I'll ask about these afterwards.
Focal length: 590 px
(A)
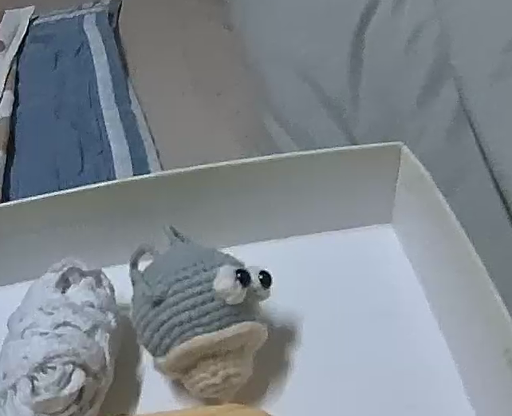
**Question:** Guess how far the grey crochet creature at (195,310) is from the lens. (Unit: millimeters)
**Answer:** 213 millimetres

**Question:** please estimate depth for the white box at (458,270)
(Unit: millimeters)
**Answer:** 237 millimetres

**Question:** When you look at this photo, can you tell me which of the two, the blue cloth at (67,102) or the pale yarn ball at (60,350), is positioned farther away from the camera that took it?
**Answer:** the blue cloth

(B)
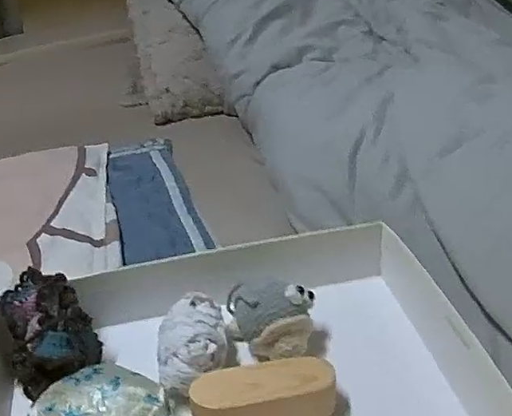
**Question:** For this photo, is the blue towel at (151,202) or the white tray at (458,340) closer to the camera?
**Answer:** the white tray

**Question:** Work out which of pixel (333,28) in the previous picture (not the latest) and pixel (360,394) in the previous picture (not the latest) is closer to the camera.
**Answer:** pixel (360,394) in the previous picture (not the latest)

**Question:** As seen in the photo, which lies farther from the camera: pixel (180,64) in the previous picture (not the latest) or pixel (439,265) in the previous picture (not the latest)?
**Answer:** pixel (180,64) in the previous picture (not the latest)

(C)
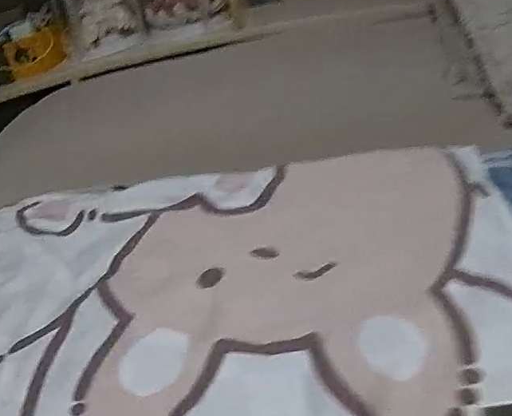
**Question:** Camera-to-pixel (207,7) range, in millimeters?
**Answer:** 1119 millimetres

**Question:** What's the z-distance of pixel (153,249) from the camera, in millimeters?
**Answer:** 534 millimetres

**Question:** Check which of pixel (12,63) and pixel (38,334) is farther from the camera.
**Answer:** pixel (12,63)

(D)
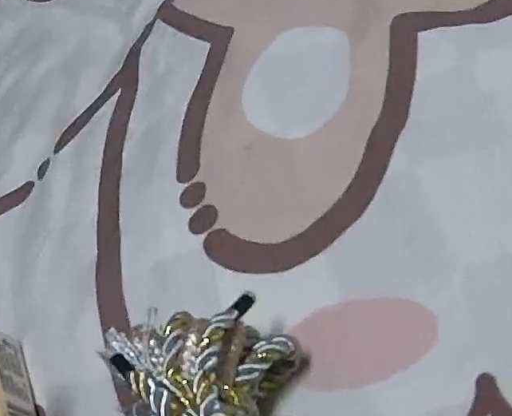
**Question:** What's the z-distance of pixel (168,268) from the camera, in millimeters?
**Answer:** 214 millimetres

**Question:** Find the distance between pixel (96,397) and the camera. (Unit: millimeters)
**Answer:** 196 millimetres

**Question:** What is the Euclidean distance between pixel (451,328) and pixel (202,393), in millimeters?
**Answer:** 73 millimetres

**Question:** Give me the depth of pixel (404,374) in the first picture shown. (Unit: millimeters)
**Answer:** 241 millimetres

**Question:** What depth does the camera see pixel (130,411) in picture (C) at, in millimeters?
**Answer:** 370 millimetres

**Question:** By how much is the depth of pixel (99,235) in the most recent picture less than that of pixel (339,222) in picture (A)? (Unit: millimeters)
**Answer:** 59 millimetres

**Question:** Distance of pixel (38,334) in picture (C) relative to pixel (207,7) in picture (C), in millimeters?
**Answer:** 832 millimetres

